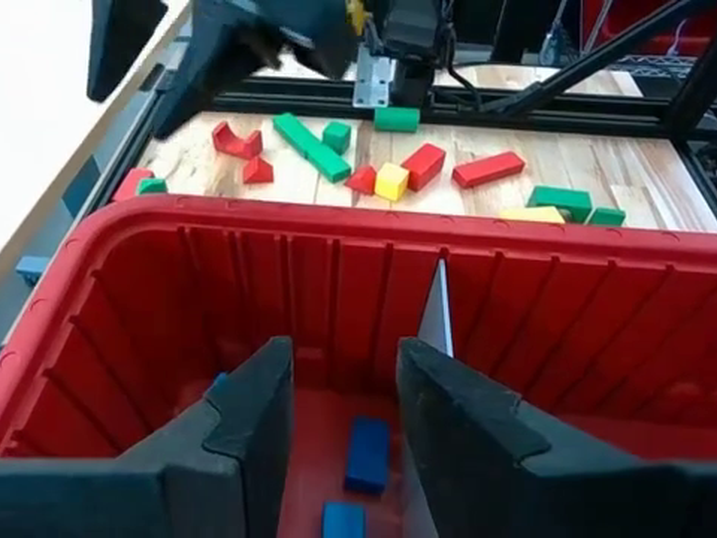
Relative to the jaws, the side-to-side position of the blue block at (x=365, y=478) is 36 millimeters to the right.
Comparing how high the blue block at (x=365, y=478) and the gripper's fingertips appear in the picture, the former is lower.
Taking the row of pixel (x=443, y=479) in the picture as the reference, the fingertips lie above it.
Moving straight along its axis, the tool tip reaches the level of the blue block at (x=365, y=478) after 185 millimeters.
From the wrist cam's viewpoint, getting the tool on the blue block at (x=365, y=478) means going down.
